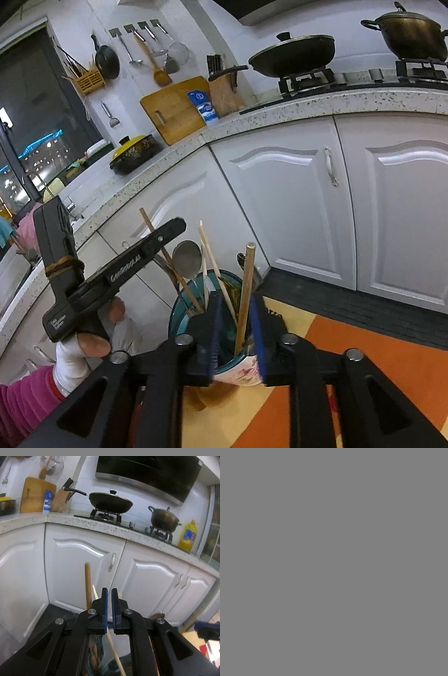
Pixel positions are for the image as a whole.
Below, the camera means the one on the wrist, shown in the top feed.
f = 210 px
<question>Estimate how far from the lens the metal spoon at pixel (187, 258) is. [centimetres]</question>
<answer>roughly 24.9 centimetres</answer>
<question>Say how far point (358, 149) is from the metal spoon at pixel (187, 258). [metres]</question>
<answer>roughly 0.430 metres</answer>
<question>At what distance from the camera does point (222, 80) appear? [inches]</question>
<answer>roughly 32.8 inches</answer>
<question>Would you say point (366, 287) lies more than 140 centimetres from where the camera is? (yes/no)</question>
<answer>no</answer>
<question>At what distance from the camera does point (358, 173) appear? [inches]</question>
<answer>roughly 16.8 inches</answer>
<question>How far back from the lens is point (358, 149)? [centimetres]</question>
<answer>roughly 38.9 centimetres</answer>
